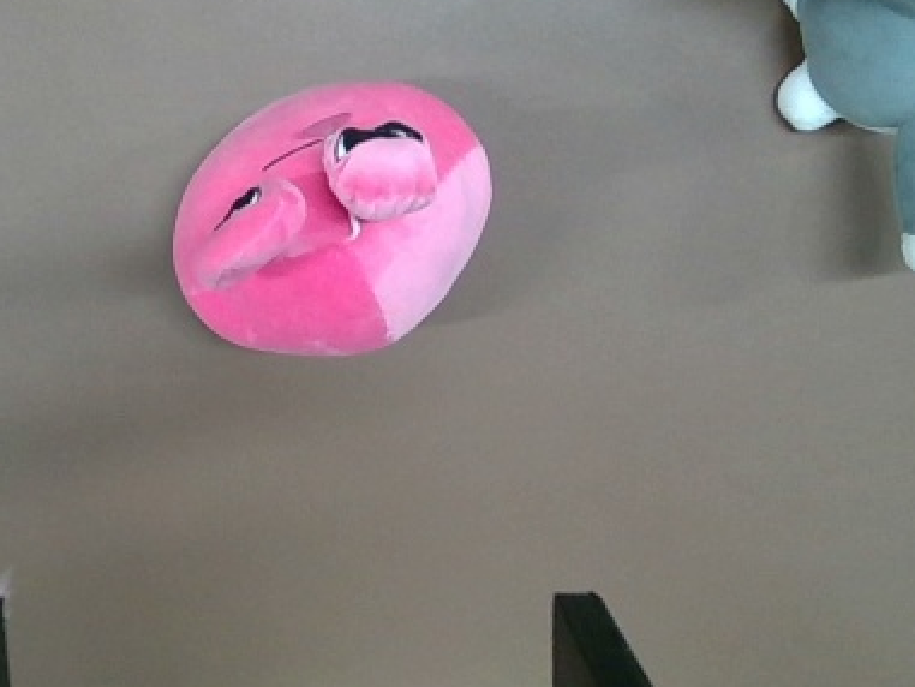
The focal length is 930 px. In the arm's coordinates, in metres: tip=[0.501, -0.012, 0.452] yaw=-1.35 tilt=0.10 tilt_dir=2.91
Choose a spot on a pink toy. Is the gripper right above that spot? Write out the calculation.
Pink toy: pixel (332, 217)
Where the gripper would land: (341, 266)
Gap right in the picture: about -0.003 m
Gap up in the picture: about 0.026 m
Picture right, in the arm's axes = (cos(yaw), sin(yaw)) = (cos(-1.35), sin(-1.35)) = (0.219, -0.976)
Picture up, in the arm's axes = (-sin(yaw), cos(yaw)) = (0.976, 0.219)
Move = gap right * picture right + gap up * picture up = -0.003 * (0.219, -0.976) + 0.026 * (0.976, 0.219) = (0.025, 0.009) m
Goal = tip + move = (0.501, -0.012) + (0.025, 0.009) = (0.526, -0.003) m
Distance to move = sqrt(0.025^2 + 0.009^2) = 0.027 m
Lined up (within 0.02 m)? 0.027 >= 0.02, so no
